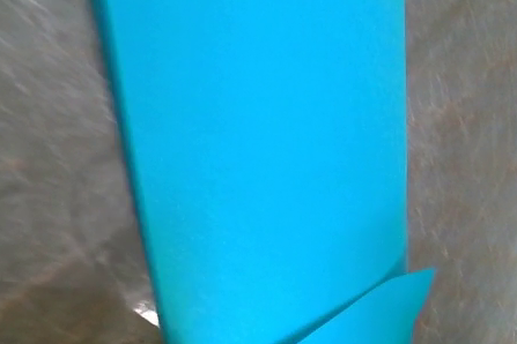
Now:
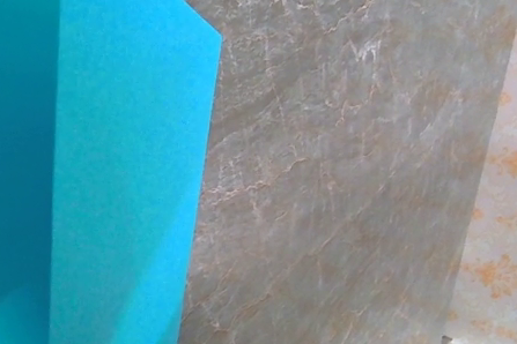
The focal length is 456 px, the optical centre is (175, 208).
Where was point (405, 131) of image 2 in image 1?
out of view
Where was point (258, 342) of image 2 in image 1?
[479, 270]
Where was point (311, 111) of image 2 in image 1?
[497, 9]
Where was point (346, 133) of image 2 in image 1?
out of view
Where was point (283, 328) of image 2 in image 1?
[499, 253]
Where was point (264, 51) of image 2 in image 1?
out of view
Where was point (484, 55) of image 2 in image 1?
out of view
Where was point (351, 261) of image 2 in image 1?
out of view
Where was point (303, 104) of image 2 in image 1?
[489, 3]
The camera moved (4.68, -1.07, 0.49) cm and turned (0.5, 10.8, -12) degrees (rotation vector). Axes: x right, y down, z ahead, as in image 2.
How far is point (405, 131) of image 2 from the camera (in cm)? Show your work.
Same point in image 1: out of view, so can't triangulate
Estimated depth ≈ 28.9 cm
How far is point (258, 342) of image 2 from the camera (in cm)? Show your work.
Same point in image 1: (479, 270)
Lens distortion: small
Without the rotation = (479, 270) rotated by (-0.5, -10.8, 12) degrees = (351, 316)
Parallax in x = 351 - 258 = 93 px
Pixels from centre = 351 - 175 = 176 px
Depth = (focal length * move right - pixels from centre * move ahead) / parallax = (456 * 4.68 - 176 * 0.49) / 93 = (2134.08 - 86.24) / 93 = 2047.84 / 93 = 22.0 cm
